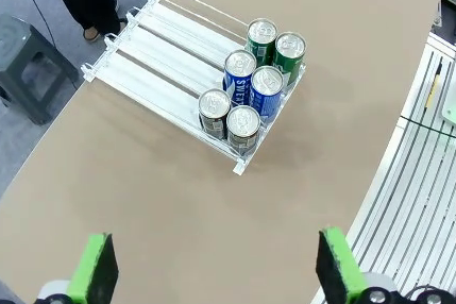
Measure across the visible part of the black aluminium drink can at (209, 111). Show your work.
True size ~ 4.3 cm
Opposite edges: (199, 110), (226, 115)
Size in the image = sqrt((226 - 199)**2 + (115 - 110)**2) = 27 px
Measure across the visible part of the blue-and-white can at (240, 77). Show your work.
True size ~ 4.2 cm
Opposite edges: (225, 76), (251, 78)
Size in the image = sqrt((251 - 225)**2 + (78 - 76)**2) = 26 px
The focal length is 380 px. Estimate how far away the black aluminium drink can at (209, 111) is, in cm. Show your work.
Distance from the camera = focal length * true size / size in the image = 380 * 4.3 / 27 = 60.5 cm
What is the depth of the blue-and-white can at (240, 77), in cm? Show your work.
Distance from the camera = focal length * true size / size in the image = 380 * 4.2 / 26 = 61.4 cm
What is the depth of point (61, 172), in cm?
69.4
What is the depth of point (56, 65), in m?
1.632
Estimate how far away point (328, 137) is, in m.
0.705
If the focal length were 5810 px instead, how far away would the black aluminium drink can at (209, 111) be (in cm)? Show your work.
Distance from the camera = focal length * true size / size in the image = 5810 * 4.3 / 27 = 925.3 cm
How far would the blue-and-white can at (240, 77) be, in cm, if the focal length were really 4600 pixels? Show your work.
Distance from the camera = focal length * true size / size in the image = 4600 * 4.2 / 26 = 743.1 cm
